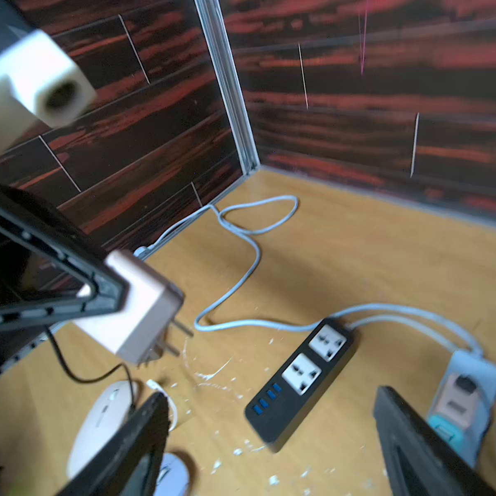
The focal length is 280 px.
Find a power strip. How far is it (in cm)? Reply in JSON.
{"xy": [278, 408], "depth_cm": 31.2}
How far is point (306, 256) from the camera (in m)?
0.508
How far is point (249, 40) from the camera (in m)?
0.595
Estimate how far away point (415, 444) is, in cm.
7.0
